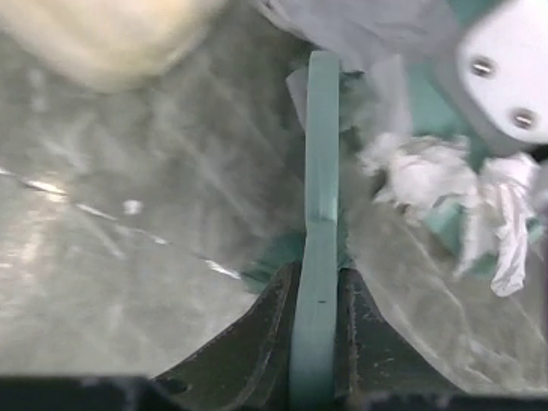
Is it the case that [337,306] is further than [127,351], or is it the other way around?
[127,351]

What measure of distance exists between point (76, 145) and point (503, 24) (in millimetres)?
182

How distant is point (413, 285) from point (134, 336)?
0.138 metres

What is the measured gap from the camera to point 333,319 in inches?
4.05

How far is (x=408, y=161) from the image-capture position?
26.6 centimetres

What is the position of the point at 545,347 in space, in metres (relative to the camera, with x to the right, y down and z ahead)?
(0.156, 0.082, 0.322)

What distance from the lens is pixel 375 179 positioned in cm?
29.0

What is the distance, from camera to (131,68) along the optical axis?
0.223m

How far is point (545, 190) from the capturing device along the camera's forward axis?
158 mm

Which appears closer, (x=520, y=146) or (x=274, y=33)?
(x=520, y=146)

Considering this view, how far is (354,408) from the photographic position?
35mm

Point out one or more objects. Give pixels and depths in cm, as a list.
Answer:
- green sweeper (316,191): 13.7 cm

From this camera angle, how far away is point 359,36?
0.266 m

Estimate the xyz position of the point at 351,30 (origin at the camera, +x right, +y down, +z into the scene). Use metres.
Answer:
(0.036, -0.079, 0.266)

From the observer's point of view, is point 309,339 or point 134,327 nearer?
point 309,339

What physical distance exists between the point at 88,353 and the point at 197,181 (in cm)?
9.0

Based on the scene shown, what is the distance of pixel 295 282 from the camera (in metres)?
0.125

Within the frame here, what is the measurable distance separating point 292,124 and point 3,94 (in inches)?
4.78
